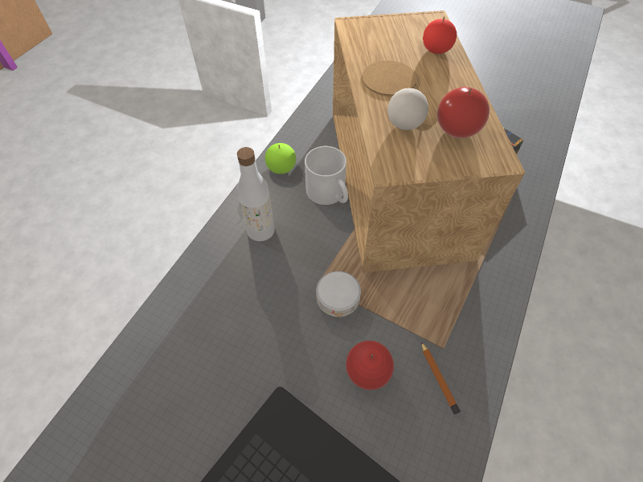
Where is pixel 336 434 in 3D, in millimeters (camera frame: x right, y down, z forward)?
(24, 315, 730)

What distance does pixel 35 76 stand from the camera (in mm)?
2387

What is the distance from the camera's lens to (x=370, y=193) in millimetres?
1018

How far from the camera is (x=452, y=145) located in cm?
74.2

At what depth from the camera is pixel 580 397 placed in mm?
1447

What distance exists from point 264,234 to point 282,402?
1.127 ft

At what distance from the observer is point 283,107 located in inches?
88.27

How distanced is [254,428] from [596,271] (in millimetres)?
1526

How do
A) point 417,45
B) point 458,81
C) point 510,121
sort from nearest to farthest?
point 458,81 < point 417,45 < point 510,121

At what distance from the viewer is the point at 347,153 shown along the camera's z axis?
1088mm

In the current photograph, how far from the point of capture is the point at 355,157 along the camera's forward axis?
1082 millimetres

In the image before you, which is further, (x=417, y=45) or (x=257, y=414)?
(x=417, y=45)

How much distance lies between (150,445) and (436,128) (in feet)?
2.33

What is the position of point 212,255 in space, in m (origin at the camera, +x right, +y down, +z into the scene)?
(-0.228, 0.031, 0.937)

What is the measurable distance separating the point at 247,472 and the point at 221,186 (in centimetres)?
142.5

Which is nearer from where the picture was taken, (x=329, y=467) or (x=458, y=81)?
(x=329, y=467)

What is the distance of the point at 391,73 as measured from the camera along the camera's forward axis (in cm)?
84.3

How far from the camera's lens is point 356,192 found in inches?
40.15

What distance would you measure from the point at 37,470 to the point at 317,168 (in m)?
0.76

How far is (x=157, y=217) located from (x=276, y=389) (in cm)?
129.2

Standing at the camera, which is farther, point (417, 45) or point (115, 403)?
point (417, 45)

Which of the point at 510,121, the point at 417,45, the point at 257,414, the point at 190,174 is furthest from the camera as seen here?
the point at 190,174

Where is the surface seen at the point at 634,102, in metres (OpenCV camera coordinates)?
(1.574, -0.697, 2.252)
